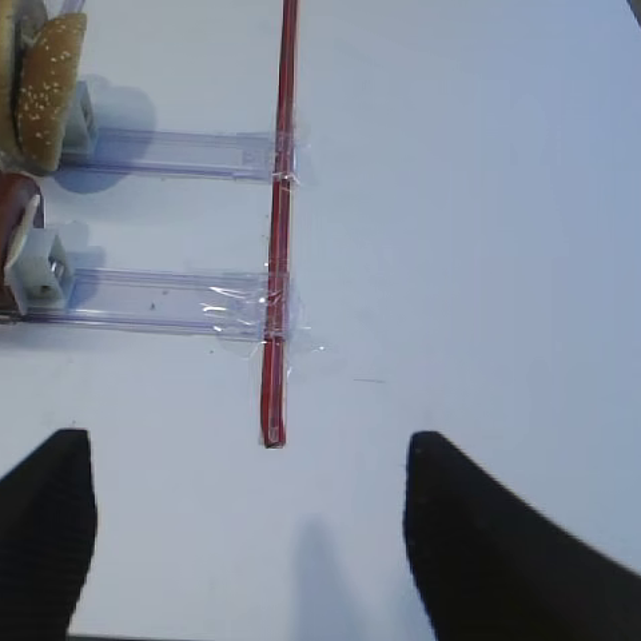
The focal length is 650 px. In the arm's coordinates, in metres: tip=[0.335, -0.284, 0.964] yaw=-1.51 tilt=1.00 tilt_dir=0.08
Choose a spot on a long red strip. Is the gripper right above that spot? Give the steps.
Long red strip: pixel (271, 406)
Where the gripper would land: (256, 633)
Error right in the image ≈ 0.009 m
Error up in the image ≈ 0.097 m
Image right, in the arm's axes = (cos(yaw), sin(yaw)) = (cos(-1.51), sin(-1.51)) = (0.061, -0.998)
Image up, in the arm's axes = (-sin(yaw), cos(yaw)) = (0.998, 0.061)
Move = error right * image right + error up * image up = 0.009 * (0.061, -0.998) + 0.097 * (0.998, 0.061) = (0.097, -0.003) m
Goal = tip + move = (0.335, -0.284) + (0.097, -0.003) = (0.432, -0.287) m
Length of the move = sqrt(0.097^2 + (-0.003)^2) = 0.097 m
Lined up (within 0.02 m)? 0.097 >= 0.02, so no
